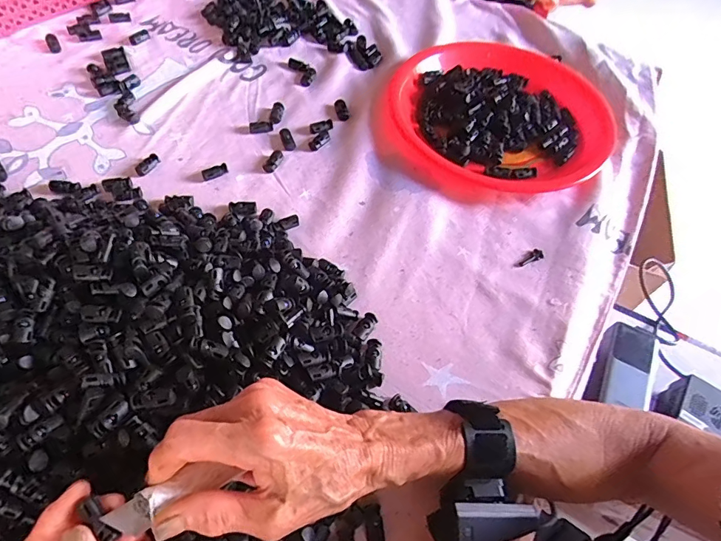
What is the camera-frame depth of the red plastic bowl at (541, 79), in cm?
54.9
